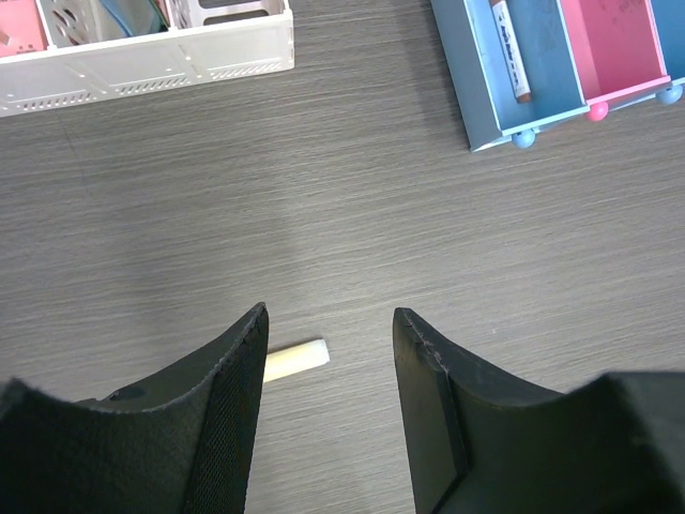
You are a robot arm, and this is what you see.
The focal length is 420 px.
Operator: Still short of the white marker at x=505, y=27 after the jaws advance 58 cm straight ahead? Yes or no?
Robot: no
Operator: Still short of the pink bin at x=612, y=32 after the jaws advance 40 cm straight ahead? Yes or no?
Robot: no
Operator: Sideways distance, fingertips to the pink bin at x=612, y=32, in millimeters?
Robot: 251 mm to the right
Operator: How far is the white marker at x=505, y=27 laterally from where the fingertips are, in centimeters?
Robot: 15.6 cm to the right
